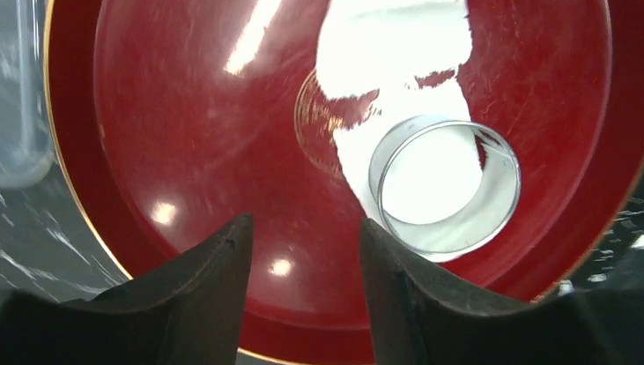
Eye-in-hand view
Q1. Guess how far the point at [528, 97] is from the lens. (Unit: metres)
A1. About 0.210 metres.

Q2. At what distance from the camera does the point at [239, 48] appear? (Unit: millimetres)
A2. About 191 millimetres.

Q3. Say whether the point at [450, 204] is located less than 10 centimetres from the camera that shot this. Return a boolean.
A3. False

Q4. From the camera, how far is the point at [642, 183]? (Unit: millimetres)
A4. About 237 millimetres.

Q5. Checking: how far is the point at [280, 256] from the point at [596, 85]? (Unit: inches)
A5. About 8.0 inches.

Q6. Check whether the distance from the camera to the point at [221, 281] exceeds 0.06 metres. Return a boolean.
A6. True

